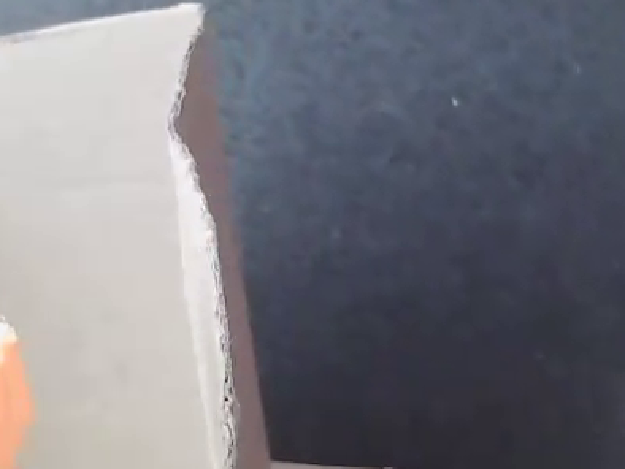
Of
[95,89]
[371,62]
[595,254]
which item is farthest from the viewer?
[371,62]

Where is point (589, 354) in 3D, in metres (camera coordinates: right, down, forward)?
(0.091, 0.040, 0.275)

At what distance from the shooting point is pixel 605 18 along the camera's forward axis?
287mm

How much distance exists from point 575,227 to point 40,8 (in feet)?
0.835

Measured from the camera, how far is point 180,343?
0.207 meters

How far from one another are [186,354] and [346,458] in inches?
4.46

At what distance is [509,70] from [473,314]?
3.40 inches

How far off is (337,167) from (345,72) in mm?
36

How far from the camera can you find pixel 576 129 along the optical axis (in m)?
0.286

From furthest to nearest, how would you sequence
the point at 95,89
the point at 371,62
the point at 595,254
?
the point at 371,62 → the point at 595,254 → the point at 95,89

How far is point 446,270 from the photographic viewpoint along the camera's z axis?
0.296 meters

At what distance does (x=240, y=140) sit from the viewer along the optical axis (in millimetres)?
329

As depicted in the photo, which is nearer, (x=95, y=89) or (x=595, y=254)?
(x=95, y=89)

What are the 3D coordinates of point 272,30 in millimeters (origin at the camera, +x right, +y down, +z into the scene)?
(-16, -79, 331)

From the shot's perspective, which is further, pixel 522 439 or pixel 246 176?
pixel 246 176

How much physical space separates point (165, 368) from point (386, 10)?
17.0 cm

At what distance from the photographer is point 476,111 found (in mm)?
300

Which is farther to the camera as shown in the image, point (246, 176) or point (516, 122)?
point (246, 176)

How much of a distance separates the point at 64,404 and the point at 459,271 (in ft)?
0.461

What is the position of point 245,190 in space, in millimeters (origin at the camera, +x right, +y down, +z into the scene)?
(-25, -16, 326)

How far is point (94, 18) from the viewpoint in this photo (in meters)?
0.363

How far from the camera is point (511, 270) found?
288 mm

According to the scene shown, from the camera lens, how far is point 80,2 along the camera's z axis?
1.205 ft
